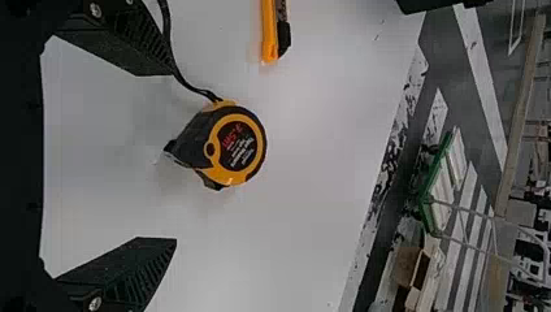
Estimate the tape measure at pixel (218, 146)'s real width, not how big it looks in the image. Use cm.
7.6 centimetres

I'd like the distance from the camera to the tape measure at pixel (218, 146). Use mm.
246 millimetres

